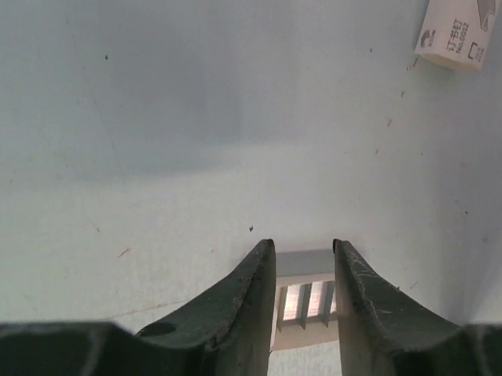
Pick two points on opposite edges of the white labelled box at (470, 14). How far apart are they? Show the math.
Real size ~ 3.2 cm
Opposite edges: (429, 2), (494, 21)
Apparent size = sqrt((494 - 429)**2 + (21 - 2)**2) = 68 px
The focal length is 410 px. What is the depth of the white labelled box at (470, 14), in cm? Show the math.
Distance from the camera = focal length * real size / apparent size = 410 * 3.2 / 68 = 19.3 cm
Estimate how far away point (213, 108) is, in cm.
16.6
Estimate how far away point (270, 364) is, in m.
0.211
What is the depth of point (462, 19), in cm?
18.1
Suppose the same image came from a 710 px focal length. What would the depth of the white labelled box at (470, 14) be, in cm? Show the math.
Distance from the camera = focal length * real size / apparent size = 710 * 3.2 / 68 = 33.4 cm
